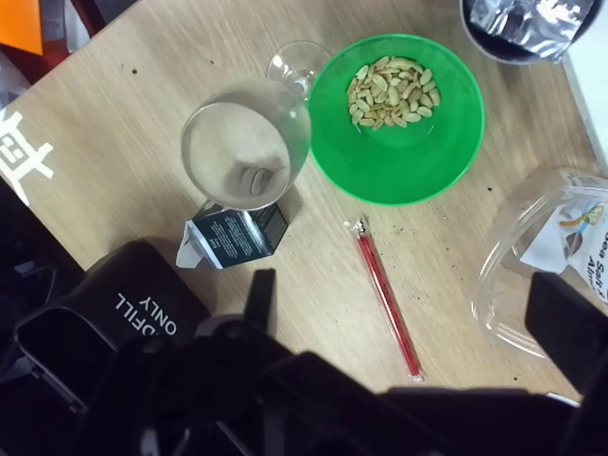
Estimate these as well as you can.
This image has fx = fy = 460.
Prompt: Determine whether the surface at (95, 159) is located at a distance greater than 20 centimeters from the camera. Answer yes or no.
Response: yes

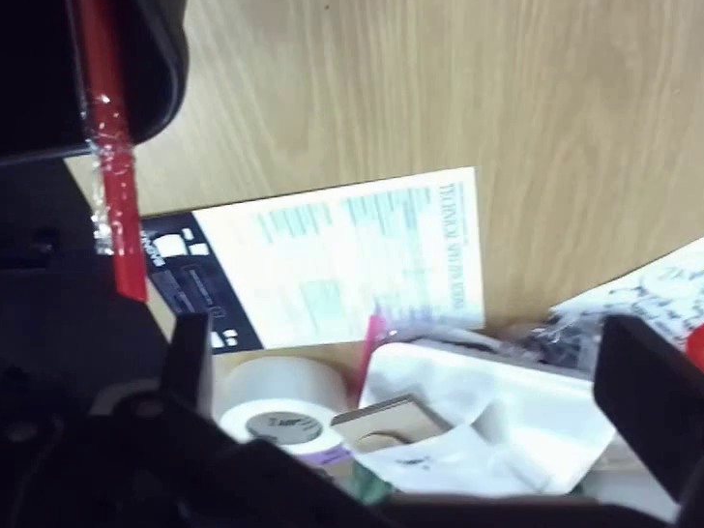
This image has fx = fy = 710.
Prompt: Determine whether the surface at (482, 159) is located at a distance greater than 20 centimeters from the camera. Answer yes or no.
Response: yes

